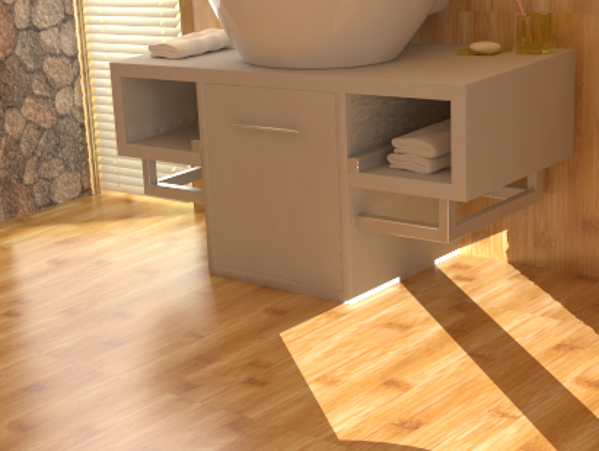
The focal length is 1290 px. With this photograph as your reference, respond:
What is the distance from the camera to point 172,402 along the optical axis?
107 inches

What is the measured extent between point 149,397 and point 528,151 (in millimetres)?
1105

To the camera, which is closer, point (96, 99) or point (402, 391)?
point (402, 391)

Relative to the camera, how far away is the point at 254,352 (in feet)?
9.79

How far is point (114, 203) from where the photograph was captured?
4380mm

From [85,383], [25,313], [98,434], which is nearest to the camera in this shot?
[98,434]

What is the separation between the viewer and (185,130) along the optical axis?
3776mm

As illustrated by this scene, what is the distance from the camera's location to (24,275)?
3642 millimetres

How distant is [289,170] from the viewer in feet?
10.8

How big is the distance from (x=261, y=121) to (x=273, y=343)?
608 mm

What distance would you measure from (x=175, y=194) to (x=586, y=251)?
3.61 ft

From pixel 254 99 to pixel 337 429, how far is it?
1056mm

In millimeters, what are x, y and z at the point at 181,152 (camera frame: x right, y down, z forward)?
(-321, -198, 3519)

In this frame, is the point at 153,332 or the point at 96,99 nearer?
the point at 153,332

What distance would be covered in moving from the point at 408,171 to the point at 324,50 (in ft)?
1.20

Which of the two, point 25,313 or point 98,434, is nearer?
point 98,434

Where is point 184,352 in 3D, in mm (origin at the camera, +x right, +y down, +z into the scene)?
(-268, 296, 3001)

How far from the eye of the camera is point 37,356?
3009mm

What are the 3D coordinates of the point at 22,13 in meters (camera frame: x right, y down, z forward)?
(-0.89, -0.68, 4.15)

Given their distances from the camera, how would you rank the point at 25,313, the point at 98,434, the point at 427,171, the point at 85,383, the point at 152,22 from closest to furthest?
the point at 98,434, the point at 85,383, the point at 427,171, the point at 25,313, the point at 152,22

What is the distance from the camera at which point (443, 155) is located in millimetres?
3142

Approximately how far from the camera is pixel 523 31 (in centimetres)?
326

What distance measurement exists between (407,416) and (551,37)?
1.18 meters
